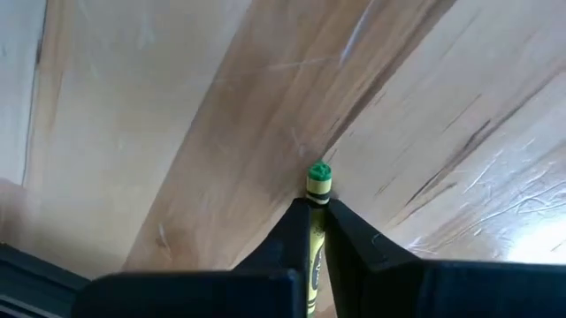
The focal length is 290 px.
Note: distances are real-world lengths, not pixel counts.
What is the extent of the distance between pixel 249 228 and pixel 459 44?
93 mm

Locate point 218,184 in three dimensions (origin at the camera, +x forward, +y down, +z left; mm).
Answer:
(105, 9, 25)

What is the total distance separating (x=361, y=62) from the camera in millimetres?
80

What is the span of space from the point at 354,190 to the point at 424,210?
27 millimetres

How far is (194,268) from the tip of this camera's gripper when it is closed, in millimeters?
65

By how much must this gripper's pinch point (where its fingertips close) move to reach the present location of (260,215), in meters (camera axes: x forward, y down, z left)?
(0.002, 0.003, 0.021)

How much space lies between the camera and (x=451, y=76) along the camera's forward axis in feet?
0.262

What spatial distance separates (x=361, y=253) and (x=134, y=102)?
3.23 inches

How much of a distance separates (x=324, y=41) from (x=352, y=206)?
0.190 ft

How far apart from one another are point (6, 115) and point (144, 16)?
6.6 centimetres

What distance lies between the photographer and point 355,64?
81 millimetres

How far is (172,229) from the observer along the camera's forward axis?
11.9 centimetres

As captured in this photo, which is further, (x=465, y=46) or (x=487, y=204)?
(x=487, y=204)

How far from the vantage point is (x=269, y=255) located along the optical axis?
0.063 metres

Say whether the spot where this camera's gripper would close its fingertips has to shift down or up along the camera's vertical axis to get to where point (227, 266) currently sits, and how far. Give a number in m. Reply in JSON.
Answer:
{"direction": "down", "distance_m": 0.029}

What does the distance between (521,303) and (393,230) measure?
0.075m

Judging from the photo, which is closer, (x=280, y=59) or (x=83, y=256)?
(x=280, y=59)

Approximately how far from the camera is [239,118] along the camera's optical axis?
3.62 inches

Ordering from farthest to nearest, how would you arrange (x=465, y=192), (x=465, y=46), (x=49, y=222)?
(x=49, y=222), (x=465, y=192), (x=465, y=46)

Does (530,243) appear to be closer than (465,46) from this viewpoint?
No

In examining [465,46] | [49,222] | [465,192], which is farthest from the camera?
[49,222]

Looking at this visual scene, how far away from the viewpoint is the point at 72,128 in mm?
99

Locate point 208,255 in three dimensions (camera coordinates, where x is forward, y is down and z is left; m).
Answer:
(0.125, 0.042, 0.035)

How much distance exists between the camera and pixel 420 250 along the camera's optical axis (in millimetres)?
113

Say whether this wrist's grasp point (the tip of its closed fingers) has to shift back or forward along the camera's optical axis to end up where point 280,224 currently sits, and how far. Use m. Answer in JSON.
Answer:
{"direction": "back", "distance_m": 0.029}

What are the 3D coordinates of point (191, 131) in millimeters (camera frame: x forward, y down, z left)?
(96, -10, 32)

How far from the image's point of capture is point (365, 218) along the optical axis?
4.24 inches
